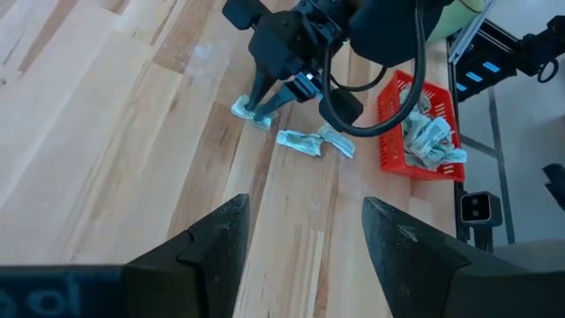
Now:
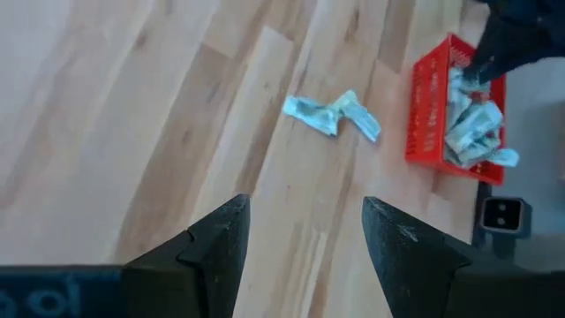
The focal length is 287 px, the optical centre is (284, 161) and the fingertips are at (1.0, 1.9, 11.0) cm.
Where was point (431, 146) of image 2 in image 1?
[396, 155]
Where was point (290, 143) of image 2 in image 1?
[285, 165]
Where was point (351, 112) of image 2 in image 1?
[330, 137]
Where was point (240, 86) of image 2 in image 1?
[243, 127]
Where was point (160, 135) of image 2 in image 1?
[190, 165]
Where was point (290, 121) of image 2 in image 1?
[283, 148]
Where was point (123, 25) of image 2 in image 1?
[162, 95]
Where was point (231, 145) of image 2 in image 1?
[241, 169]
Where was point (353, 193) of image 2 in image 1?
[341, 200]
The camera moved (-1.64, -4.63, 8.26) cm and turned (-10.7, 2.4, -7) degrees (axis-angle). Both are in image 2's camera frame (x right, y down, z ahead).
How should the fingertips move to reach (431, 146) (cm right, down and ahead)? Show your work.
Match in image 1: (396, 155)
Lens distortion: small
Without the rotation = (396, 155) rotated by (10.7, -2.4, 7) degrees = (387, 114)
Shift in x = 387 − 431 = -44 px
Pixels from centre = 387 − 284 = 103 px
Depth = (focal length × move right − pixels from centre × move ahead) ÷ shift = (287 × (-1.64) − 103 × 8.26) ÷ (-44) = (-470.68 − 850.78) ÷ (-44) = -1321.46 ÷ (-44) = 30.0 cm
Right of the camera = (x − centre x) × depth ÷ focal length = (431 − 284) × 30.0 ÷ 287 = 15.4 cm
Down from the camera = (y − centre y) × depth ÷ focal length = (146 − 161) × 30.0 ÷ 287 = -1.6 cm
Offset = (right, down, depth) − fingertips = (15.4, -1.6, 30.0) − (1.0, 1.9, 11.0) = (14.4, -3.5, 19.0) cm
Would closing now pinch that exact spot? no
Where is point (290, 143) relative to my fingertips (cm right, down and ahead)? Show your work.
Match in image 1: (285, 165)
Lens distortion: small
Without the rotation = (285, 165) rotated by (10.7, -2.4, 7) degrees = (276, 110)
Shift in y = 110 − 143 = -33 px
Pixels from centre = 110 − 161 = -51 px
Depth = (focal length × move down − pixels from centre × move ahead) ÷ shift = (287 × (-4.63) − (-51) × 8.26) ÷ (-33) = (-1328.81 − (-421.26)) ÷ (-33) = -907.55 ÷ (-33) = 27.5 cm
Right of the camera = (x − centre x) × depth ÷ focal length = (290 − 284) × 27.5 ÷ 287 = 0.6 cm
Down from the camera = (y − centre y) × depth ÷ focal length = (143 − 161) × 27.5 ÷ 287 = -1.7 cm
Offset = (right, down, depth) − fingertips = (0.6, -1.7, 27.5) − (1.0, 1.9, 11.0) = (-0.4, -3.6, 16.5) cm
Would closing now pinch that exact spot? no
